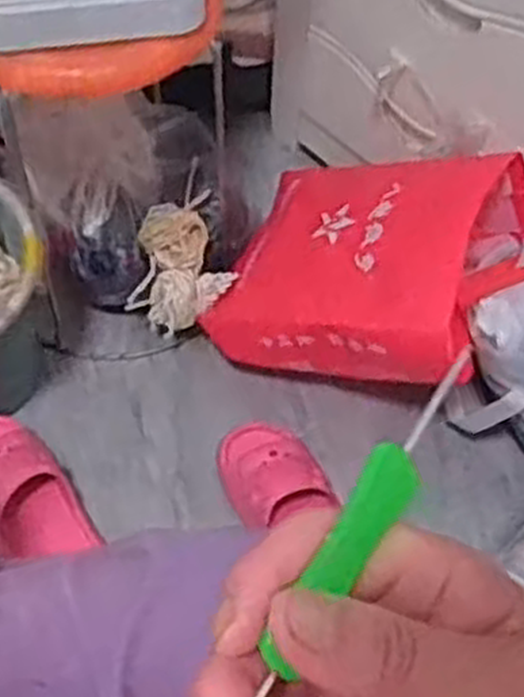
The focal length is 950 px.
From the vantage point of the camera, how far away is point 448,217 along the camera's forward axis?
1.05 metres

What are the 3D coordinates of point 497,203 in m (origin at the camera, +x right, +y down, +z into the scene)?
(0.288, -0.176, 1.162)

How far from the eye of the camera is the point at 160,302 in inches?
46.75

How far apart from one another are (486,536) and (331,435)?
0.23 meters

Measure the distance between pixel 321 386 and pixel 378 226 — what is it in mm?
219

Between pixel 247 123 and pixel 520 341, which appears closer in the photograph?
pixel 520 341

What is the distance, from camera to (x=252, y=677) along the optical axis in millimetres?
204

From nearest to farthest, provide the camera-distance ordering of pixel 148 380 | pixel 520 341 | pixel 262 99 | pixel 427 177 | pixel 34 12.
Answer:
pixel 34 12, pixel 520 341, pixel 427 177, pixel 148 380, pixel 262 99

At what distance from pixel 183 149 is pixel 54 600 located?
883 millimetres

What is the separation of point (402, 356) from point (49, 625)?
0.59m

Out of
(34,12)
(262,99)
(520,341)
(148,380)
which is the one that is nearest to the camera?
(34,12)

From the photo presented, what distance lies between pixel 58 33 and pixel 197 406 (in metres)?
0.48

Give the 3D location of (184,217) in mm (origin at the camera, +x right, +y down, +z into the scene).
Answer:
(-94, -160, 1180)

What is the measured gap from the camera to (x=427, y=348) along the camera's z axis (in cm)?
100.2

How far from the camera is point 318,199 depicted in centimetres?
119.5

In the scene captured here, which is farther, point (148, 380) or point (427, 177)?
point (148, 380)

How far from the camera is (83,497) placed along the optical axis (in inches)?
43.82

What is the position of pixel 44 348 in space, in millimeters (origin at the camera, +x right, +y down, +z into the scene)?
(-279, 1, 1225)

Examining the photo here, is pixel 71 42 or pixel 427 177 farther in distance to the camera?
pixel 427 177

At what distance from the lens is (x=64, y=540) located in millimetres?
1065

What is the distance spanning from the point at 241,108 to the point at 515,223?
51.6 cm

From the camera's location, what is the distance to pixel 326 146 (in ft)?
4.60

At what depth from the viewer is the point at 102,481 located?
112.7 cm
